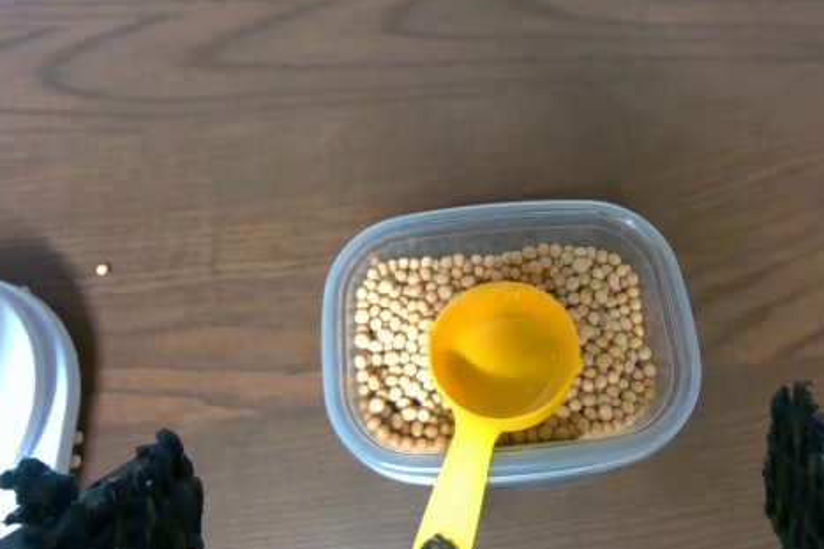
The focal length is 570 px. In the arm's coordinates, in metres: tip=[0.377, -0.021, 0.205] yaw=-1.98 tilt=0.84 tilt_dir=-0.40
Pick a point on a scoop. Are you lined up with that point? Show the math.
Scoop: at (503, 352)
Spot straight below the gripper: (463, 500)
Error right in the picture ≈ 0.018 m
Error up in the picture ≈ 0.062 m
Picture right, in the arm's axes = (cos(yaw), sin(yaw)) = (cos(-1.98), sin(-1.98)) = (-0.398, -0.917)
Picture up, in the arm's axes = (-sin(yaw), cos(yaw)) = (0.917, -0.398)
Move = error right × picture right + error up × picture up = 0.018 × (-0.398, -0.917) + 0.062 × (0.917, -0.398) = (0.050, -0.041) m
Goal = tip + move = (0.377, -0.021) + (0.050, -0.041) = (0.427, -0.062) m
Length of the move = √(0.050² + (-0.041)²) = 0.065 m
Lined up (within 0.02 m)? 0.065 ≥ 0.02, so no
